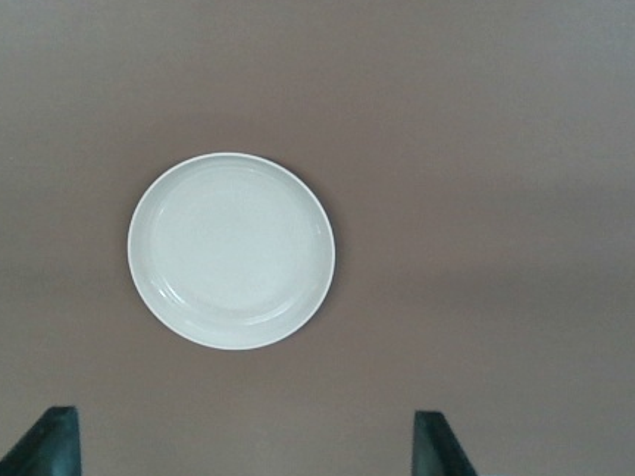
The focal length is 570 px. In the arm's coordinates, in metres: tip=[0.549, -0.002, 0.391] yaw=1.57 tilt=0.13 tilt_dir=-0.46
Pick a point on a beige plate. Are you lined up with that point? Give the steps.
Beige plate: at (232, 251)
Where the gripper would land: (296, 186)
Error right in the picture ≈ -0.065 m
Error up in the picture ≈ -0.068 m
Picture right, in the arm's axes = (cos(yaw), sin(yaw)) = (cos(1.57), sin(1.57)) = (0.001, 1.000)
Picture up, in the arm's axes = (-sin(yaw), cos(yaw)) = (-1.000, 0.001)
Move = error right * picture right + error up * picture up = -0.065 * (0.001, 1.000) + (-0.068) * (-1.000, 0.001) = (0.068, -0.065) m
Goal = tip + move = (0.549, -0.002) + (0.068, -0.065) = (0.617, -0.067) m
Length of the move = sqrt(0.068^2 + (-0.065)^2) = 0.094 m
Lined up (within 0.02 m)? 0.094 >= 0.02, so no
